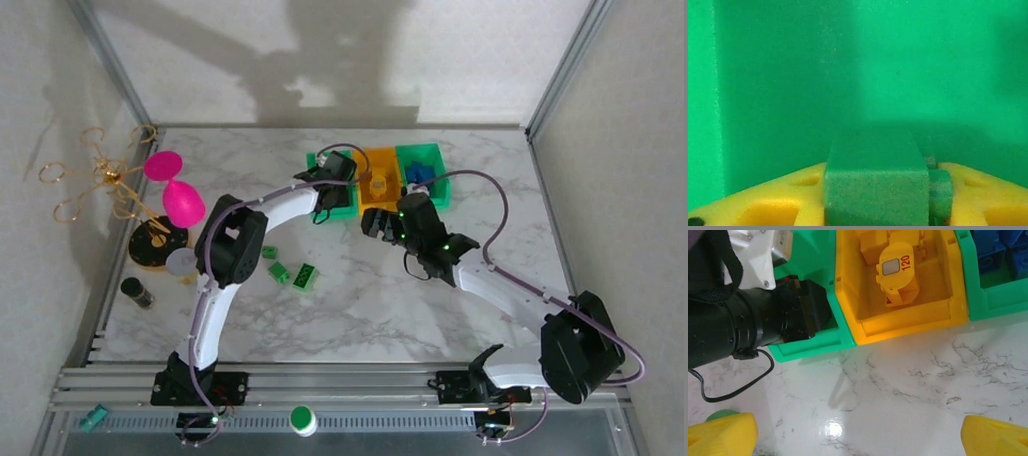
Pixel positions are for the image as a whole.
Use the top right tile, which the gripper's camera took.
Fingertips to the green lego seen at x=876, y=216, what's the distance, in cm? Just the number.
2.5
